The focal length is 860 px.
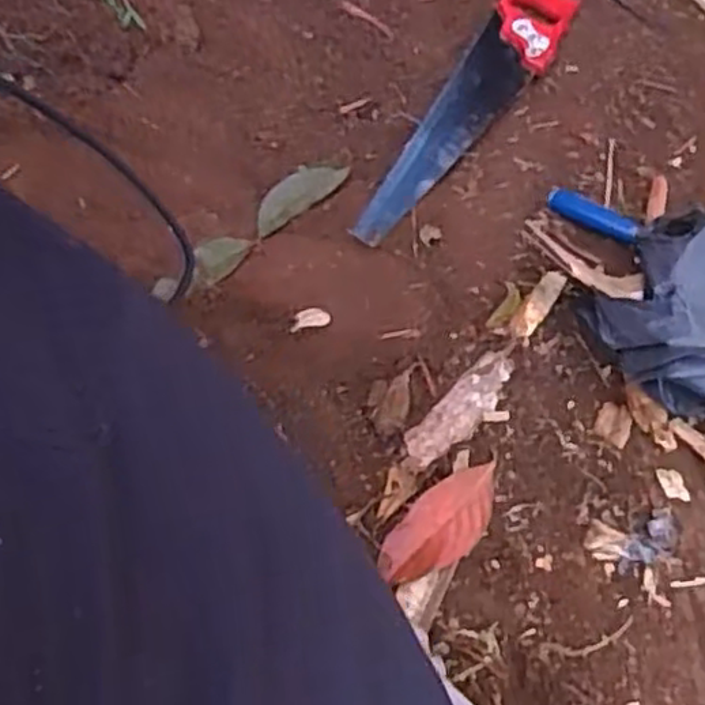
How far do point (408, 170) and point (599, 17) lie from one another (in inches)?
14.07

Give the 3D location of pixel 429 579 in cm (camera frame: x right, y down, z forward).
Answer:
(5.9, 17.3, 64.8)

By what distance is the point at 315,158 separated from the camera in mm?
909

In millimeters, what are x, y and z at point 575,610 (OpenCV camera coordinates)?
(168, 195, 628)

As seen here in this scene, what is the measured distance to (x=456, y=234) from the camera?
34.25 inches

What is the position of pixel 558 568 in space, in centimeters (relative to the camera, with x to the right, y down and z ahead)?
(16.2, 16.9, 65.4)

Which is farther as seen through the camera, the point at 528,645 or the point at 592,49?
the point at 592,49

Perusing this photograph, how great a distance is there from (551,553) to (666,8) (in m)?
0.758

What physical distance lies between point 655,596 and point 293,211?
493 millimetres

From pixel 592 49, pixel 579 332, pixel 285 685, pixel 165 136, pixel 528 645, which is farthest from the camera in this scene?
pixel 592 49

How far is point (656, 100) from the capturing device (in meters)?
0.986

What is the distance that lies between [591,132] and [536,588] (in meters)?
0.554

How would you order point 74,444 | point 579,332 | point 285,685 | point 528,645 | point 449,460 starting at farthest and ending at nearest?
1. point 579,332
2. point 449,460
3. point 528,645
4. point 285,685
5. point 74,444

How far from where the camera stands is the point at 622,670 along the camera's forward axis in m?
0.596

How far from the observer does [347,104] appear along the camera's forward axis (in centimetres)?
96.0

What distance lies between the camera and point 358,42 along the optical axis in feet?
3.319

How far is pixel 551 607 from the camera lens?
632 millimetres

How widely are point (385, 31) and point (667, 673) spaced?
2.522 feet

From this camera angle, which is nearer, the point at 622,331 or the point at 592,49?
the point at 622,331

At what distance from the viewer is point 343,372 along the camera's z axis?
0.777 metres

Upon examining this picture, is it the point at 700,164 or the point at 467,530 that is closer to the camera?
the point at 467,530

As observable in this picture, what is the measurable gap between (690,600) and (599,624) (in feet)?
0.250

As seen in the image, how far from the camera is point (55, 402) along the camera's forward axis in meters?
0.151
